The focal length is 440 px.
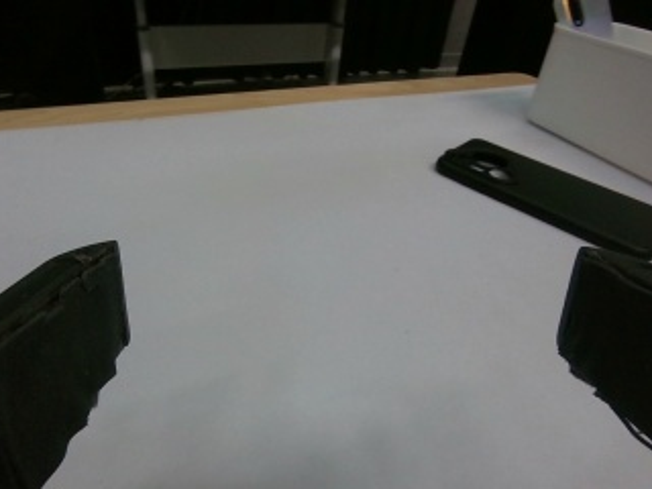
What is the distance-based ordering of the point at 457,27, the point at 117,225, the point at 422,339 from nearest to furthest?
the point at 422,339, the point at 117,225, the point at 457,27

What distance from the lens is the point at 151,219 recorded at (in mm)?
275

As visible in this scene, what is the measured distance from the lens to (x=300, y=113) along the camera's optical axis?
43.9 centimetres

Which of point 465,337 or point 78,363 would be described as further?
point 465,337

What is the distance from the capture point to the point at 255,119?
41.5 cm

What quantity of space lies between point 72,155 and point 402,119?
0.305 m

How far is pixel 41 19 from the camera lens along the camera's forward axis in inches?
54.53

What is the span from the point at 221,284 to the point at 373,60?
7.928 ft

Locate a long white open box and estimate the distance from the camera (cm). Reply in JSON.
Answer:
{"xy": [634, 96], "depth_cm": 38.6}

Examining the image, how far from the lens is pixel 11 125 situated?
38.5cm

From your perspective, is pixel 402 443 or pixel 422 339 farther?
pixel 422 339

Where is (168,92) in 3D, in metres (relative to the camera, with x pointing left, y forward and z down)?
(0.723, 1.980, -0.695)

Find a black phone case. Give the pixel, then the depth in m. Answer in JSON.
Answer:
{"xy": [553, 194], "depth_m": 0.342}

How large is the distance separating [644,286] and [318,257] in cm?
19.7

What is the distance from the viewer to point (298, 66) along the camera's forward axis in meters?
1.865

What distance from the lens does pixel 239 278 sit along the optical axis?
0.797ft

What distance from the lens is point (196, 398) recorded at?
0.183 metres

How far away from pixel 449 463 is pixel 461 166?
0.244 metres

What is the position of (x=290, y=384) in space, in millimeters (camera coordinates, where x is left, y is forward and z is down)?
(16, 195, 62)
